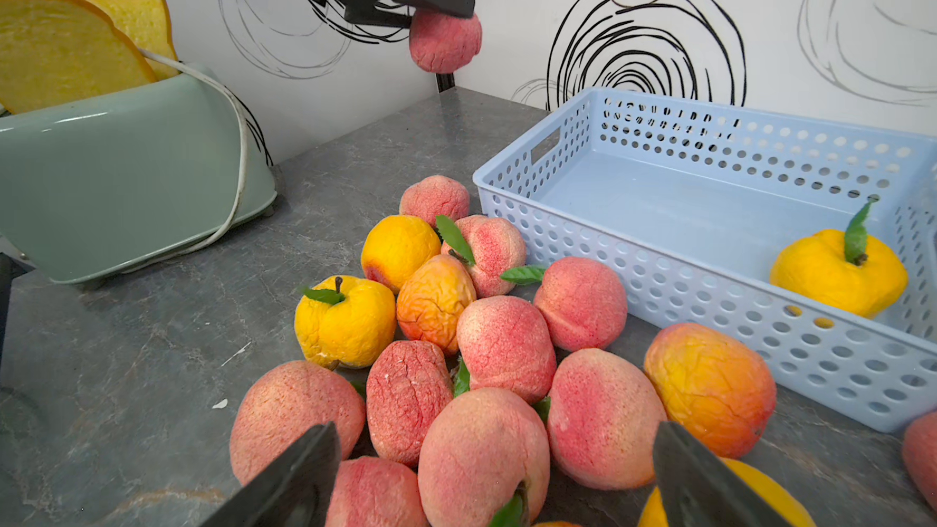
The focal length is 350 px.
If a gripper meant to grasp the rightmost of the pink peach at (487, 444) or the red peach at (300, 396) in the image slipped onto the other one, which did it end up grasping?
The red peach
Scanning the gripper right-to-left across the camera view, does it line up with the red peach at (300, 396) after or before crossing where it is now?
After
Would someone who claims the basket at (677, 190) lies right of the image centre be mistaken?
No
